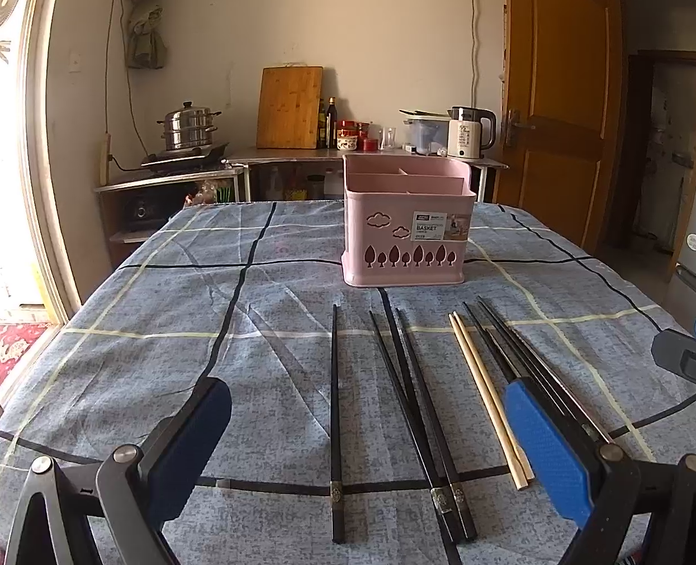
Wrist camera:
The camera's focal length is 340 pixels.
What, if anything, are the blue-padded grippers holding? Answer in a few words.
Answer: Nothing
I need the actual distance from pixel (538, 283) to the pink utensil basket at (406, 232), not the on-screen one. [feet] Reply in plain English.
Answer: About 0.6 ft, straight-line.
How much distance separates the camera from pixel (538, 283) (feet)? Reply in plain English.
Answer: Somewhere near 1.3 ft.
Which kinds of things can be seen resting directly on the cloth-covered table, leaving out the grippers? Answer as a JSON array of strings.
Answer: ["pink basket", "chopsticks"]
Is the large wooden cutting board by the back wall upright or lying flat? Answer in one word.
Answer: Upright
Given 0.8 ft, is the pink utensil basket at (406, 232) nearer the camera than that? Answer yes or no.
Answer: no
